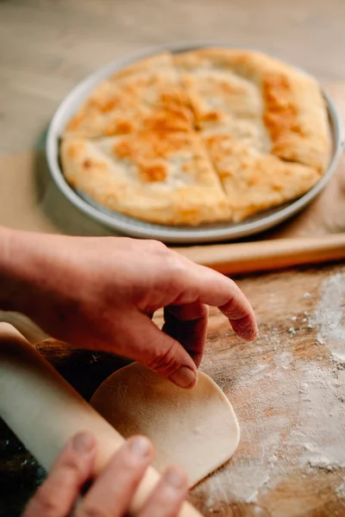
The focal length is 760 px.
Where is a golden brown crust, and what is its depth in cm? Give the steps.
Position in the image: (188, 115)
Edge pixels: (61, 152), (325, 123)
Size in pixels = sqrt((325 - 61)**2 + (152 - 123)**2) = 266 px
Real size ~ 25.8 cm
Distance = focal length * real size / size in pixels = 760 * 25.8 / 266 = 73.7 cm
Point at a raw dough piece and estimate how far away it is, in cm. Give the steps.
Position in the image: (172, 418)
Edge pixels: (101, 385), (235, 449)
Size in pixels = sqrt((235 - 101)**2 + (449 - 385)**2) = 148 px
Real size ~ 10.4 cm
Distance = focal length * real size / size in pixels = 760 * 10.4 / 148 = 53.4 cm
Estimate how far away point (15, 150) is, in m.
0.796
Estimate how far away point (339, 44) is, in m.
0.918
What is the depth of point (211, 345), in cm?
58.9
